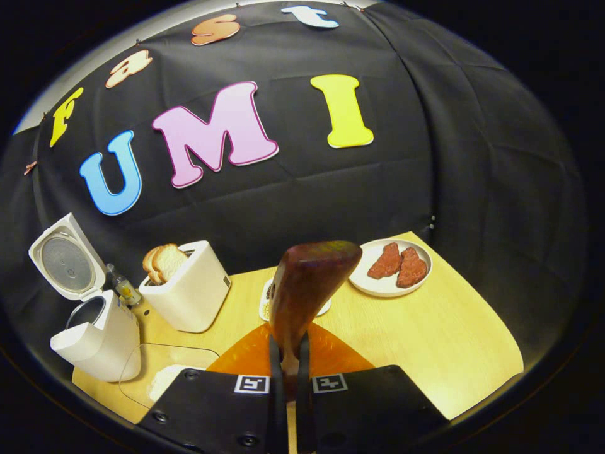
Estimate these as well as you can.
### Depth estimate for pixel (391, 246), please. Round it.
46 cm

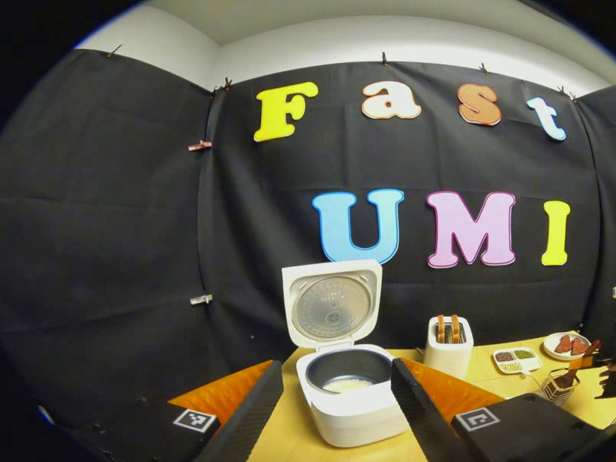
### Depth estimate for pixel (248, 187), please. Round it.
96 cm

